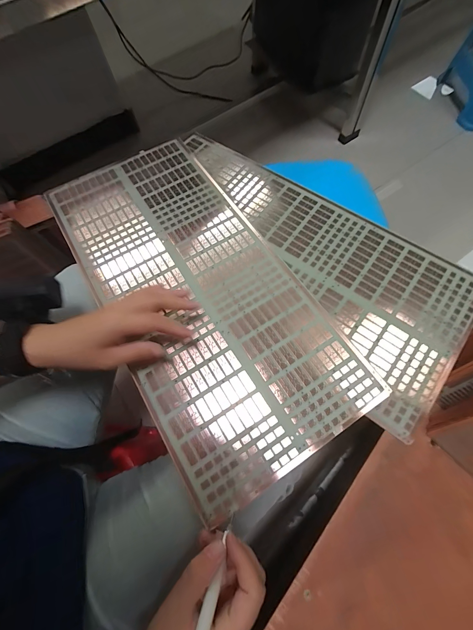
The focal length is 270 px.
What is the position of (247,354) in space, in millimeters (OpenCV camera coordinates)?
(13, 49, 334)

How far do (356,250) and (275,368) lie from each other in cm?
20.7

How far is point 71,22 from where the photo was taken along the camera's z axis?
2.046 feet

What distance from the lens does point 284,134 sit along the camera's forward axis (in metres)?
1.055

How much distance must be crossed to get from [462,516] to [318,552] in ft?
0.758

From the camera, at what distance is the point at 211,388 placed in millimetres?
317

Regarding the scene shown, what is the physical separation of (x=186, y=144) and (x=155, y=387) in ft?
1.356

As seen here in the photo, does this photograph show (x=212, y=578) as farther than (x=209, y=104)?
No

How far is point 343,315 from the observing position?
0.356 meters

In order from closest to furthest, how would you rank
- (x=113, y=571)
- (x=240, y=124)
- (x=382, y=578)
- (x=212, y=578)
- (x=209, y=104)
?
(x=212, y=578) → (x=113, y=571) → (x=382, y=578) → (x=240, y=124) → (x=209, y=104)

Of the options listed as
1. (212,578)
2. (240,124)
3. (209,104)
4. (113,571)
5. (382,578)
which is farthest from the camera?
(209,104)

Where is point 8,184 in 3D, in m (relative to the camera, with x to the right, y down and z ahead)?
(-0.782, -0.449, 0.938)

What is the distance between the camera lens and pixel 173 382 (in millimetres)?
321

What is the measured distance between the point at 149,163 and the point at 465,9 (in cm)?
179.2

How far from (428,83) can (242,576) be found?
170.0cm

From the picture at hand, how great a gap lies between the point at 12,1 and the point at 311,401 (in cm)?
62.1

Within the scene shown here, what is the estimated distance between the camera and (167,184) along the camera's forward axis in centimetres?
43.9

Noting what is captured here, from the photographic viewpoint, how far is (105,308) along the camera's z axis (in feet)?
0.954

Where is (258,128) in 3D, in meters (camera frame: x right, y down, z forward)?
(0.084, -0.708, 1.035)

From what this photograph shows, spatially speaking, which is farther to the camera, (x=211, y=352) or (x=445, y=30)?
(x=445, y=30)

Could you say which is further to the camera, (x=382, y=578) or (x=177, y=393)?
(x=382, y=578)

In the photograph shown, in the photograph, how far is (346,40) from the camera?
0.914 metres

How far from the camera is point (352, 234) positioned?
398mm
